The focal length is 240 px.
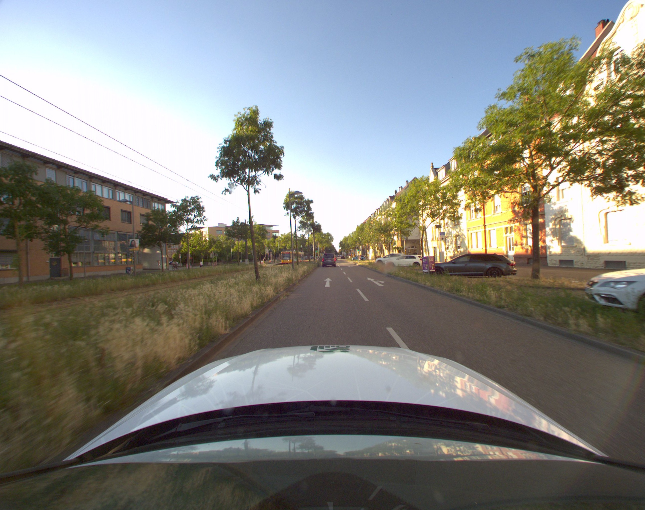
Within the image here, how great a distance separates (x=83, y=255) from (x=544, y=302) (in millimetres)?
45617

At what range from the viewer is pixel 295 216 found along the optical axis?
2421 cm

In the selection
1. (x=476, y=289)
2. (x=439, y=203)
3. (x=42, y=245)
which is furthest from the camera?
(x=42, y=245)

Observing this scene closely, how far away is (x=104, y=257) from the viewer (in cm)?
3502

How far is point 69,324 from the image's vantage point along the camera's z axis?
383cm

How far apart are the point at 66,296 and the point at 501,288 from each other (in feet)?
58.5

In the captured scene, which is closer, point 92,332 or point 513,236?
point 92,332

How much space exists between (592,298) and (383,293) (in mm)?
5516

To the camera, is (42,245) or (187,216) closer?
(187,216)

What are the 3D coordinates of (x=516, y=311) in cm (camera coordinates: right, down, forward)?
(455, 137, 577)

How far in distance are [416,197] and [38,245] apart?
4090 cm

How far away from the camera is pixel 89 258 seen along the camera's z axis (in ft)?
107

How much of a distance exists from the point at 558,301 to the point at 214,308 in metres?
7.70

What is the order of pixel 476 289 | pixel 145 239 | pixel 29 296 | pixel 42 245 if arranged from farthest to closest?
pixel 145 239 → pixel 42 245 → pixel 29 296 → pixel 476 289

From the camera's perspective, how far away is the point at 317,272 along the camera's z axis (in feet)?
73.9

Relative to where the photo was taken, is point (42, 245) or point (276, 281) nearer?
point (276, 281)

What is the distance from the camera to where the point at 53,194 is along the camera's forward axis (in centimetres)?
1182

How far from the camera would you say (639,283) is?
481 centimetres

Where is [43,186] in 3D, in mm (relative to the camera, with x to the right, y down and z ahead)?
(-13777, -3231, 11724)

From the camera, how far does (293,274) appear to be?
47.2 ft

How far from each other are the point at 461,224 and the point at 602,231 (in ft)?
54.5

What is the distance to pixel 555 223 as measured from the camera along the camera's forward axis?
1864 cm

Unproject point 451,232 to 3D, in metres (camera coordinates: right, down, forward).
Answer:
(17.85, -2.98, 34.54)
